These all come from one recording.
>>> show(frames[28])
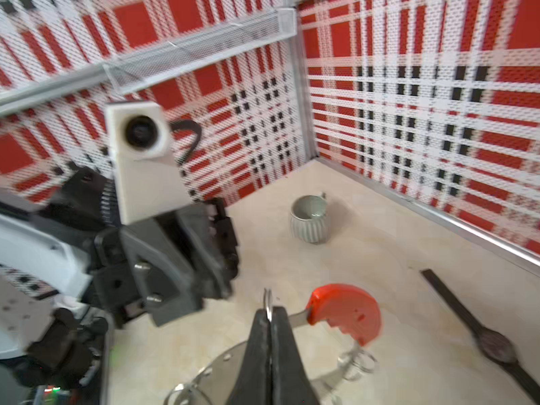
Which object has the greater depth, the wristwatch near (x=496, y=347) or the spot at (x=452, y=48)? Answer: spot at (x=452, y=48)
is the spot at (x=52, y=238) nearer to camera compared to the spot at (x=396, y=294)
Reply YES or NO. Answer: YES
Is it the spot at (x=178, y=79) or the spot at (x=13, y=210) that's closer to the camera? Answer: spot at (x=13, y=210)
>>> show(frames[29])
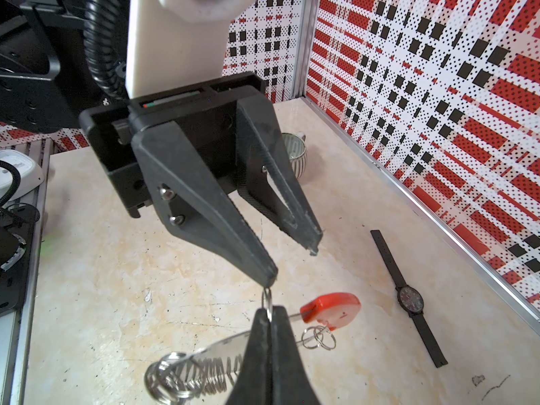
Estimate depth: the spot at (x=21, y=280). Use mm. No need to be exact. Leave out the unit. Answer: 361
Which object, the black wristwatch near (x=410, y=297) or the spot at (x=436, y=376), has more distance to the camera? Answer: black wristwatch near (x=410, y=297)
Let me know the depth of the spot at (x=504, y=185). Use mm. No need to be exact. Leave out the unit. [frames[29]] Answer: 406
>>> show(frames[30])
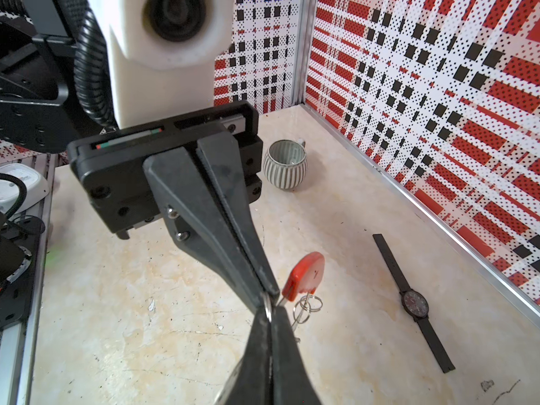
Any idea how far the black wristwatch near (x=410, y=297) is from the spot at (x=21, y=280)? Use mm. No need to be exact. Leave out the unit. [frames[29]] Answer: 633
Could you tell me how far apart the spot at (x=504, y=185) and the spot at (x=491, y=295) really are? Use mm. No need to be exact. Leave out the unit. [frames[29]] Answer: 188
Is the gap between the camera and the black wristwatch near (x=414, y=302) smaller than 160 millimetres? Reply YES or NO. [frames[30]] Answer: NO
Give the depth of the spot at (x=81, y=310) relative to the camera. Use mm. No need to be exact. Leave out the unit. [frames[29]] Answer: 352
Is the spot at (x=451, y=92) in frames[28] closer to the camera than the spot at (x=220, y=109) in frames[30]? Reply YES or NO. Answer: NO
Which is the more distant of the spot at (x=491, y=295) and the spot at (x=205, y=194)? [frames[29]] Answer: spot at (x=491, y=295)
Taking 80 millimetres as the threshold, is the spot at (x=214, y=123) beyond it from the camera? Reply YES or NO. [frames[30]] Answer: YES
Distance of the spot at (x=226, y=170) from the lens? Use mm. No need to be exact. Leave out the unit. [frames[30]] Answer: 113
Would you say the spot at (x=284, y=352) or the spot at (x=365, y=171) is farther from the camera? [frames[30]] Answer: spot at (x=365, y=171)
